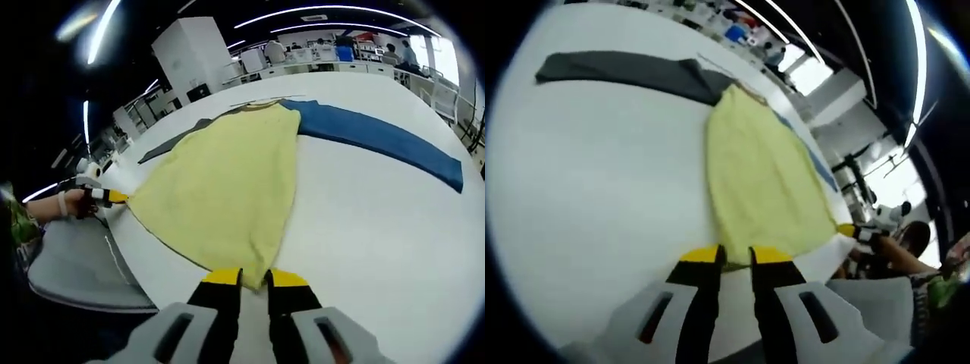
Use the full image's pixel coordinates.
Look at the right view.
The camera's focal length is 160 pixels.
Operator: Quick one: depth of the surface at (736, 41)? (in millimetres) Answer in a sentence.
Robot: Measured from the camera, the surface at (736, 41) is 1693 millimetres away.
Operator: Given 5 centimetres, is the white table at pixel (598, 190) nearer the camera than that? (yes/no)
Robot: no
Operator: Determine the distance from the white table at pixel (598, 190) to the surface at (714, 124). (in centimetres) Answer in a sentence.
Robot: Measured point to point, the white table at pixel (598, 190) and the surface at (714, 124) are 15.7 centimetres apart.
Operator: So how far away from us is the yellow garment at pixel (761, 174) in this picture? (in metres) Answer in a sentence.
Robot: Relative to the camera, the yellow garment at pixel (761, 174) sits at a depth of 0.219 metres.
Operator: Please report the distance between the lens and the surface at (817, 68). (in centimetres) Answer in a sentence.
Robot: The camera is separated from the surface at (817, 68) by 390.6 centimetres.
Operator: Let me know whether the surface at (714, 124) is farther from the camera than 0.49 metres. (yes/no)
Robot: no
